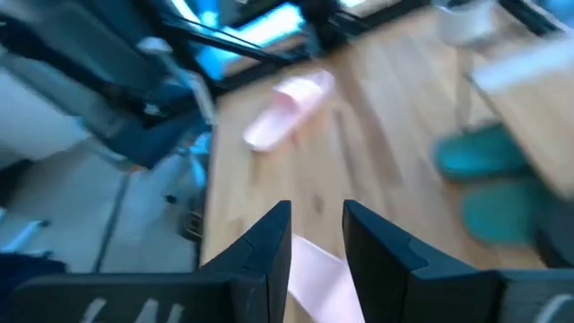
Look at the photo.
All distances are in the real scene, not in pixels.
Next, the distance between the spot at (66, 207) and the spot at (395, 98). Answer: roughly 300.3cm
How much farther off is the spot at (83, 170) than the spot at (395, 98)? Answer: roughly 218.6cm
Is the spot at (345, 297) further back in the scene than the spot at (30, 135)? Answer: no
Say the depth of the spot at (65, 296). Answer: roughly 3.4cm
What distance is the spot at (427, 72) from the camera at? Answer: roughly 59.2cm
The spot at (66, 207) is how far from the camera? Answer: roughly 254.2cm
